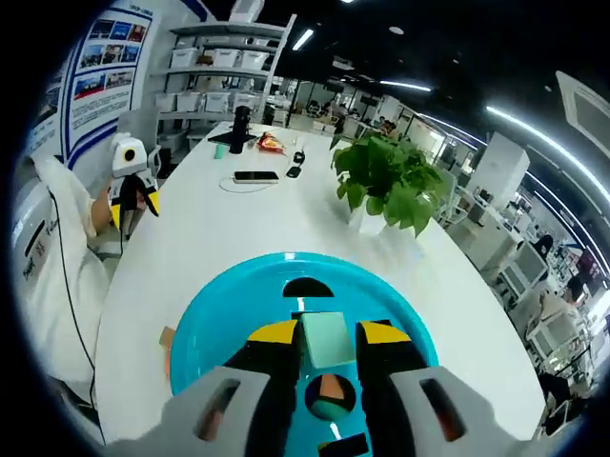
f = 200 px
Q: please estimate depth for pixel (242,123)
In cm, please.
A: 74.9 cm
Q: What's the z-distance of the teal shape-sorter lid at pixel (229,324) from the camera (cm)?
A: 11.6 cm
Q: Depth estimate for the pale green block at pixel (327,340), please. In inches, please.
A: 4.1 in
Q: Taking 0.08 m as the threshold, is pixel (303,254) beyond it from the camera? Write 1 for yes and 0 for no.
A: 1
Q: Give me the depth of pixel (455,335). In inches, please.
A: 15.2 in
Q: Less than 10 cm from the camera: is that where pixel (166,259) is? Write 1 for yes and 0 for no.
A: 0
